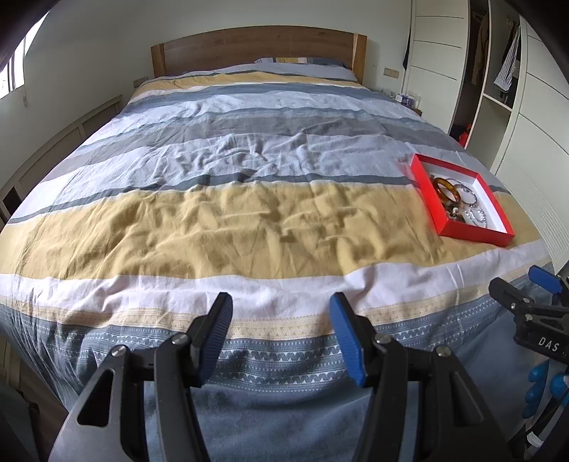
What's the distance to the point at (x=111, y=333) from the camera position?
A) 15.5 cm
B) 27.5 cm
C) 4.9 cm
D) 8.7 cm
A
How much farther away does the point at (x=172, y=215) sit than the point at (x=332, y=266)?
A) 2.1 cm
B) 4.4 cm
B
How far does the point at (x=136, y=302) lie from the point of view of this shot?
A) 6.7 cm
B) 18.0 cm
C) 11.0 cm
B
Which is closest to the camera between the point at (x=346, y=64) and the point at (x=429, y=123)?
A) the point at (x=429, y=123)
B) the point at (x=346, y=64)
A
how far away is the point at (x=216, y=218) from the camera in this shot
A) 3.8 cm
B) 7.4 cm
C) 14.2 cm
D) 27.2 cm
D
